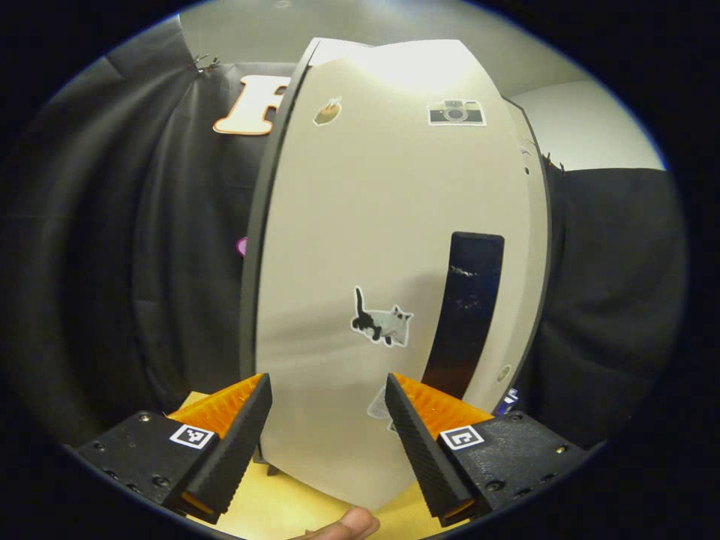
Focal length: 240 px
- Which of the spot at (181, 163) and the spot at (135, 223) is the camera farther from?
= spot at (181, 163)
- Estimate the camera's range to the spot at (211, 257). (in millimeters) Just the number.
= 554
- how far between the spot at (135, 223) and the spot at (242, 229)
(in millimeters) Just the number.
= 310
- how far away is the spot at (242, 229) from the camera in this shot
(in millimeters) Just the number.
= 569
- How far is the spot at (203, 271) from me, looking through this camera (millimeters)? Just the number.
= 550
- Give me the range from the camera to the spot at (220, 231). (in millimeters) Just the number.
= 552
